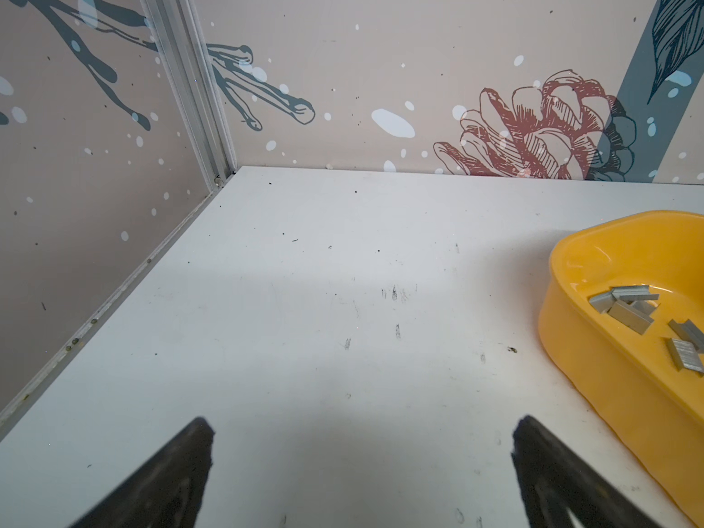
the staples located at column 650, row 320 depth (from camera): 21.9 cm
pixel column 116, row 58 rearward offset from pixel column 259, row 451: 14.2 cm
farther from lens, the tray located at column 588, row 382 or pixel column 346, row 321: Pixel column 346, row 321
